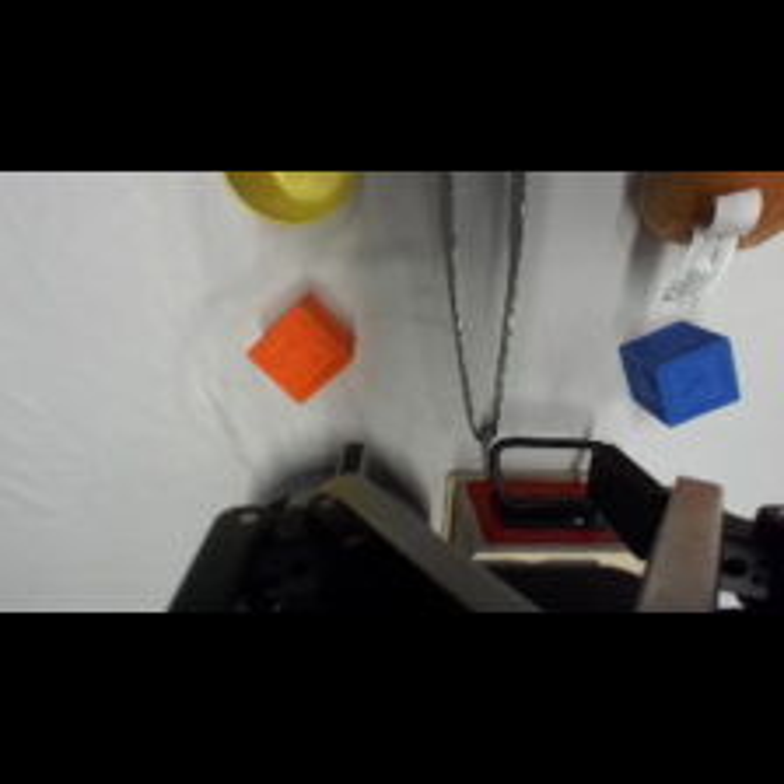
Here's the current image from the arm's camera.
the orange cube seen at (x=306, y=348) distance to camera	31.0 cm
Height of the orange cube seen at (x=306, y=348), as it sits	5.1 cm
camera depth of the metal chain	38.8 cm
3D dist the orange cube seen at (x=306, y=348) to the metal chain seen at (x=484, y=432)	18.0 cm
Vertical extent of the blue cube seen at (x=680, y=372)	5.0 cm
